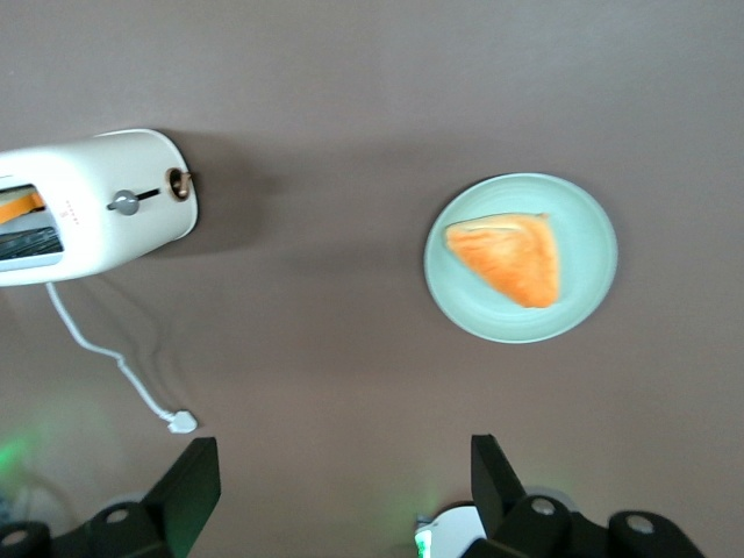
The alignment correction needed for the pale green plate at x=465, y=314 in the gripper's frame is 11.3 centimetres to the right and 3.7 centimetres down.
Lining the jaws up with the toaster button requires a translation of 22.9 centimetres to the left and 9.1 centimetres up.
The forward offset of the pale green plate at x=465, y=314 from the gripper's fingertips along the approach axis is 38.0 centimetres.
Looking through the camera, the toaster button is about 41.4 centimetres away.
